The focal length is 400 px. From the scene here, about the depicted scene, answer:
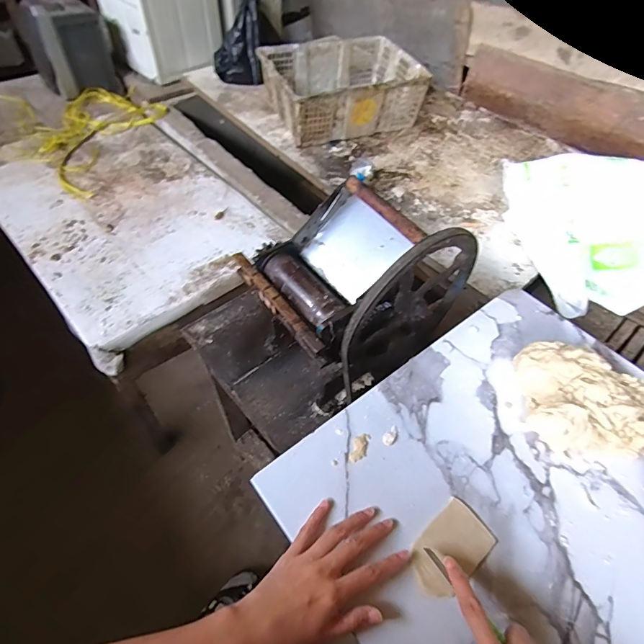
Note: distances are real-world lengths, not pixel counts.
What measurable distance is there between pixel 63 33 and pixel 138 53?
225 millimetres

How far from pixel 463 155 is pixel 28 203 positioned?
4.185 feet

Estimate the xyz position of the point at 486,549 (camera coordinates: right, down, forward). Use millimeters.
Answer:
(163, 226, 399)

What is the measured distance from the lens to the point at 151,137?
132.3 centimetres

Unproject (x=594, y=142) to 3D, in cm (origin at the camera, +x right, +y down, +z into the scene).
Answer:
(89.4, -58.9, 131.7)

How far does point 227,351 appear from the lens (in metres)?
0.808

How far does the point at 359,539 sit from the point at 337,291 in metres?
0.361

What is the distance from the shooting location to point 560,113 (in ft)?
4.390

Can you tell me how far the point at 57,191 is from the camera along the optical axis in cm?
111.5

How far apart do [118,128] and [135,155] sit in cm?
18.0

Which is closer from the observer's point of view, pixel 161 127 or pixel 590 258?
pixel 590 258

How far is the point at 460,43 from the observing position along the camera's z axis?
1.439 metres

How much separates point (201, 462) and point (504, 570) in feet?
3.376

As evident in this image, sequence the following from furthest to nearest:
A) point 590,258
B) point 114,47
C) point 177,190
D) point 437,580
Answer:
point 114,47 > point 177,190 > point 590,258 > point 437,580

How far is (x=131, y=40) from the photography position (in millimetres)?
1414

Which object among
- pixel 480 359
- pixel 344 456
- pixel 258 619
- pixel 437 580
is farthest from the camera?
pixel 480 359

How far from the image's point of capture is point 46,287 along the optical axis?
35.97 inches

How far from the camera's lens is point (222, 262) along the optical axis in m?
0.982

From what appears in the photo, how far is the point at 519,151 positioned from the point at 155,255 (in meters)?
1.156

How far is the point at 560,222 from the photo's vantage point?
95.5 cm

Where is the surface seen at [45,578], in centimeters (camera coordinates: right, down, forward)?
(-77.7, 71.8, 112.6)

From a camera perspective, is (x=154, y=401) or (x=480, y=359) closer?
(x=480, y=359)
